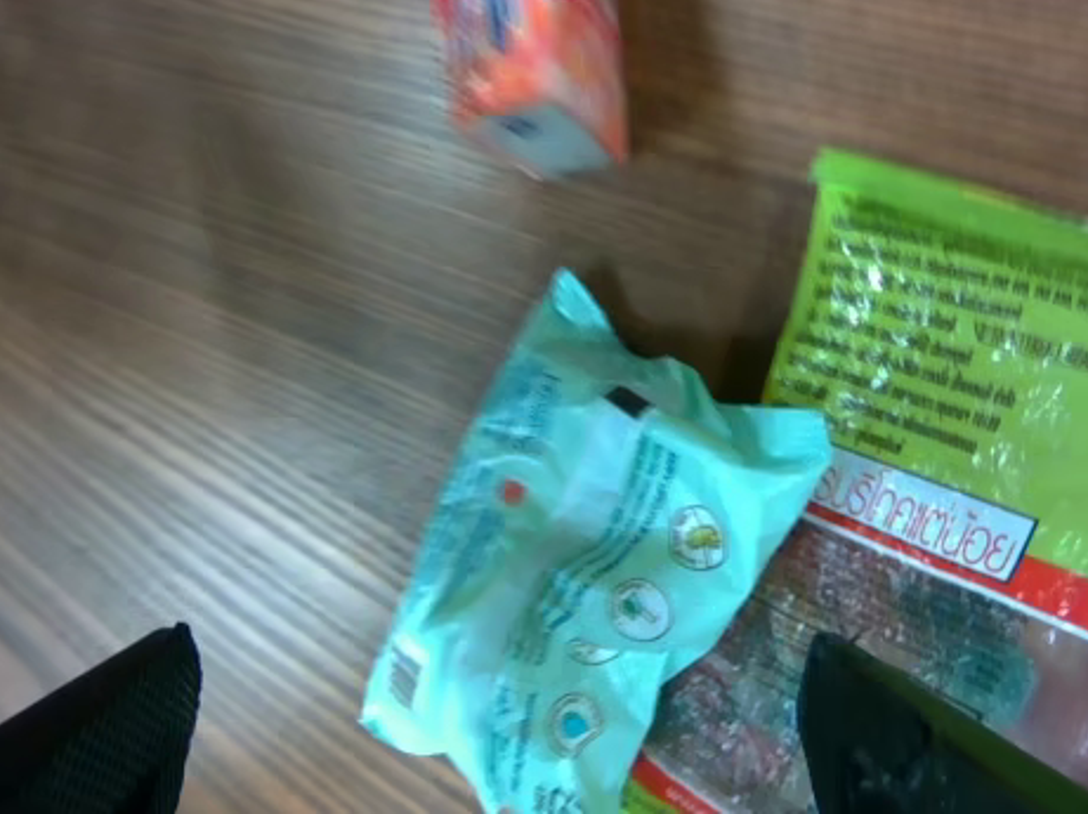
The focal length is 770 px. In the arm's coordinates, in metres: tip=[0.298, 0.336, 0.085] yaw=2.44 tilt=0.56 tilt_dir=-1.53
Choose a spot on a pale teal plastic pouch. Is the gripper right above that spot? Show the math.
Pale teal plastic pouch: at (628, 487)
Going straight down, the gripper lands at: (620, 555)
Error right in the image ≈ 0.000 m
Error up in the image ≈ 0.013 m
Image right, in the arm's axes = (cos(yaw), sin(yaw)) = (cos(2.44), sin(2.44)) = (-0.764, 0.645)
Image up, in the arm's axes = (-sin(yaw), cos(yaw)) = (-0.645, -0.764)
Move = error right · image right + error up · image up = 0.000 · (-0.764, 0.645) + 0.013 · (-0.645, -0.764) = (-0.008, -0.010) m
Goal = tip + move = (0.298, 0.336) + (-0.008, -0.010) = (0.290, 0.326) m
Length of the move = √((-0.008)² + (-0.010)²) = 0.013 m
Lined up (within 0.02 m)? 0.013 < 0.02, so yes
